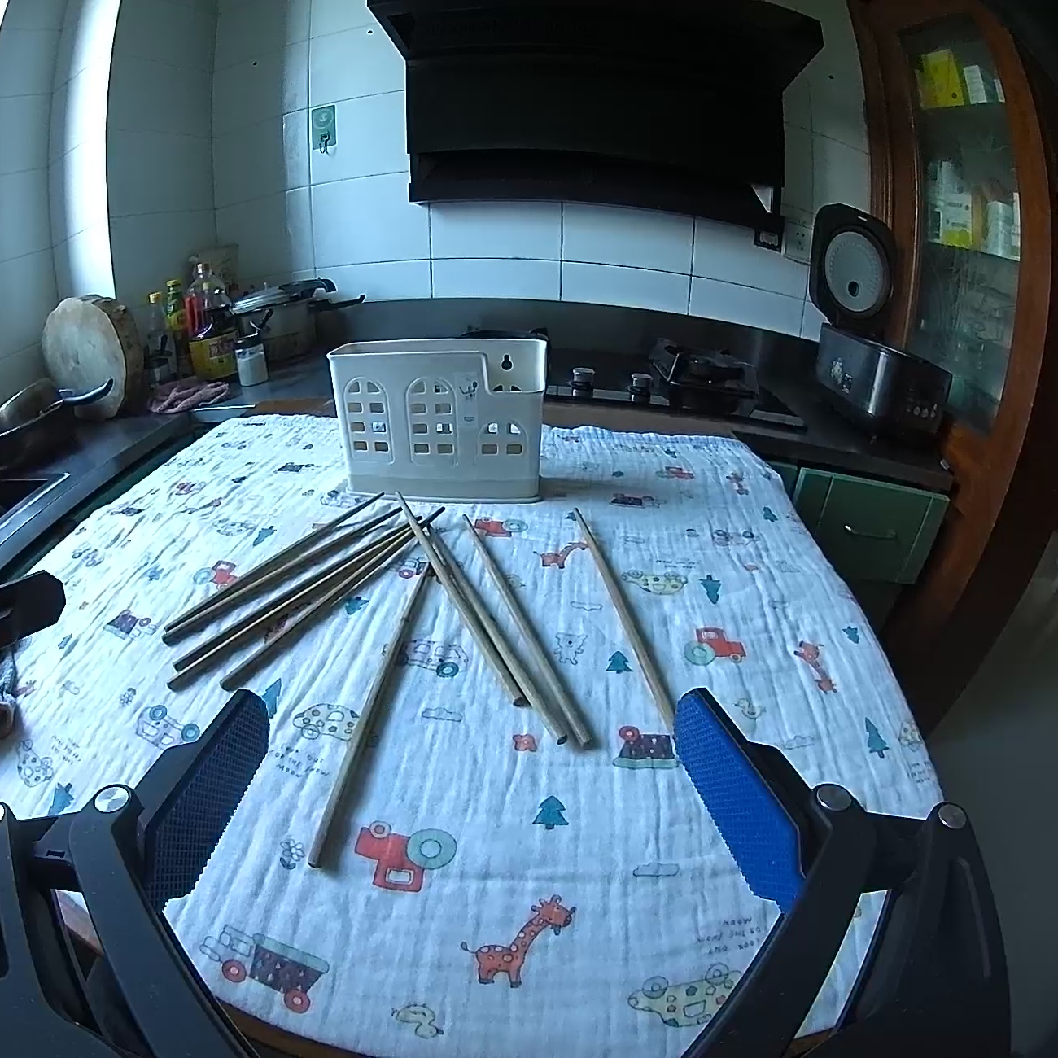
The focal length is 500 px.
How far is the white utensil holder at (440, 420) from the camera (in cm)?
46.1
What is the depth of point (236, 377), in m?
1.009
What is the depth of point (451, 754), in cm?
24.5
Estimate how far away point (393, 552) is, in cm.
38.9
